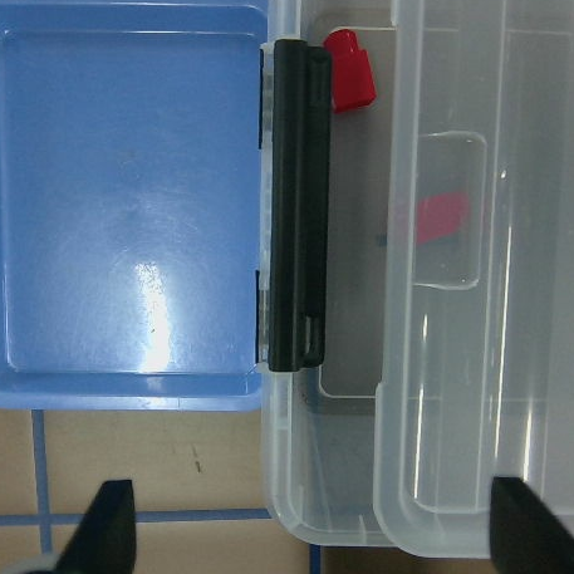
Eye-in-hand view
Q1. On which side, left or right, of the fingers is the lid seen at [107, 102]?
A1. Left.

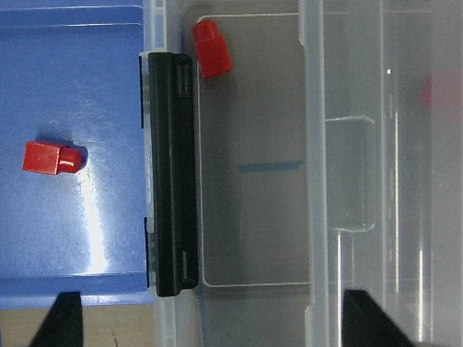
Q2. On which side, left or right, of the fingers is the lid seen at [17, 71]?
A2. Left.

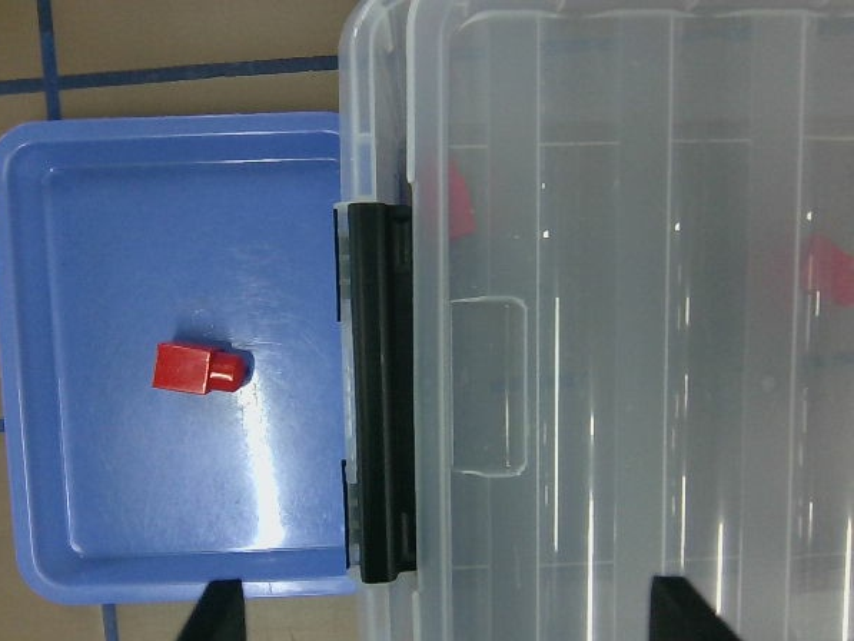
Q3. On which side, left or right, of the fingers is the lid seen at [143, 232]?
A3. Left.

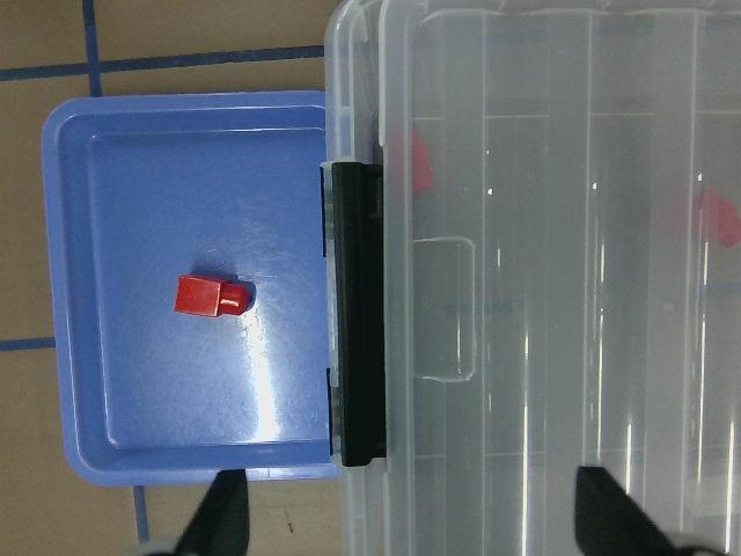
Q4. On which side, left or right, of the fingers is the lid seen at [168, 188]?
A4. Left.

